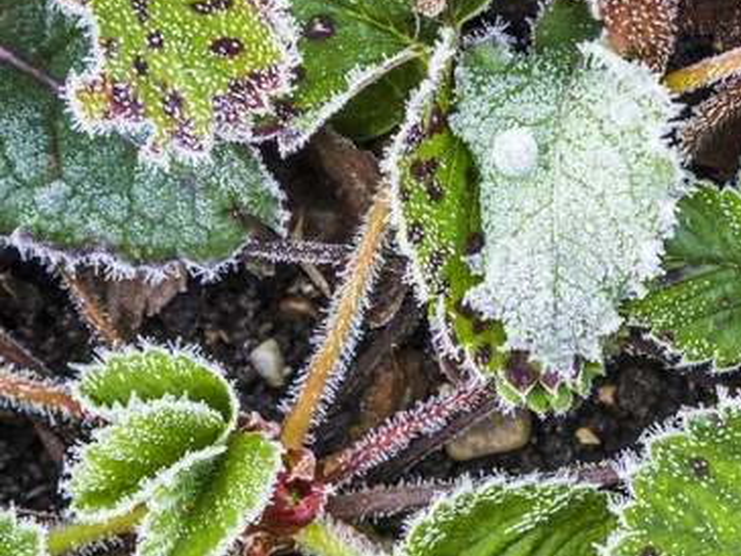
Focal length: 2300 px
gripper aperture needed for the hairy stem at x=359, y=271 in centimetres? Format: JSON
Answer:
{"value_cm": 0.4}
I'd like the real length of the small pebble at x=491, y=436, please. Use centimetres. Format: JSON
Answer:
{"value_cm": 1.2}
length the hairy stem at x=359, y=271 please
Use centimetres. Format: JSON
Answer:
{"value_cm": 5.8}
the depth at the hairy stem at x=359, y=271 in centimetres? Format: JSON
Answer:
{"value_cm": 29.8}
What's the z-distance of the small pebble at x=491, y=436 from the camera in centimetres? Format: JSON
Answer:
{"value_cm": 32.3}
